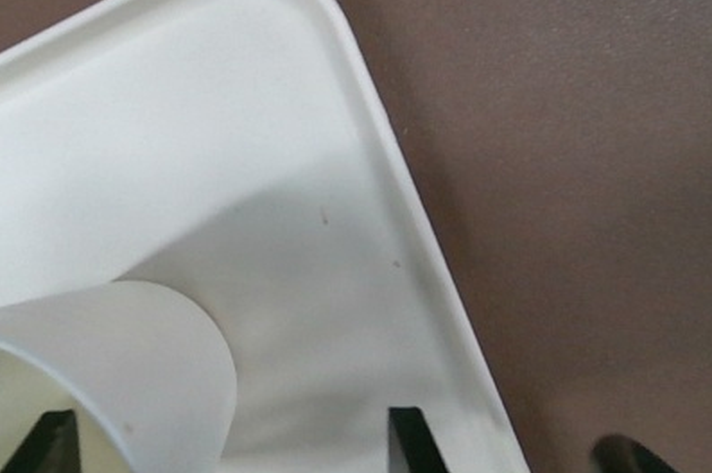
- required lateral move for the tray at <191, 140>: Left
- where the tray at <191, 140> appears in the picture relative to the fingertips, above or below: Above
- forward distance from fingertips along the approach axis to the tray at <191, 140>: 3.8 cm
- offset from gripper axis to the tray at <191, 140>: Left by 1.3 cm; up by 6.7 cm
